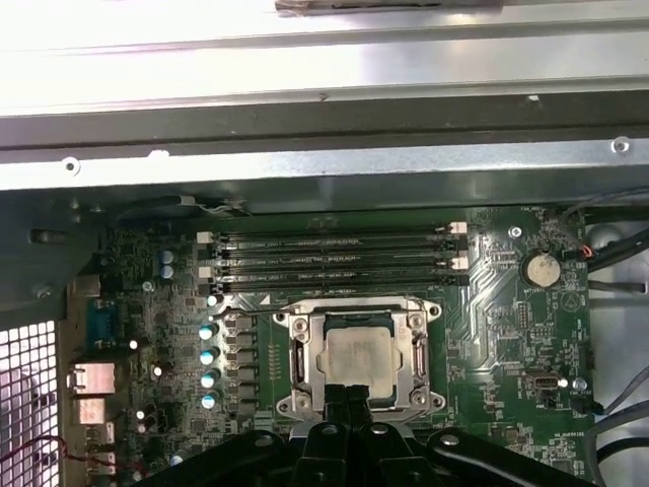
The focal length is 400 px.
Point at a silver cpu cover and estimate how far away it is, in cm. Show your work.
Position in the image: (368, 342)
Opposite edges: (290, 362), (428, 358)
Size in the image = sqrt((428 - 290)^2 + (362 - 358)^2) = 138 px
Actual size ≈ 8.3 cm
Depth = focal length * actual size / size in the image = 400 * 8.3 / 138 = 24.1 cm
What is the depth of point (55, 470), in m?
0.209
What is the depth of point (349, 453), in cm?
10.5
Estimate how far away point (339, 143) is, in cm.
10.0
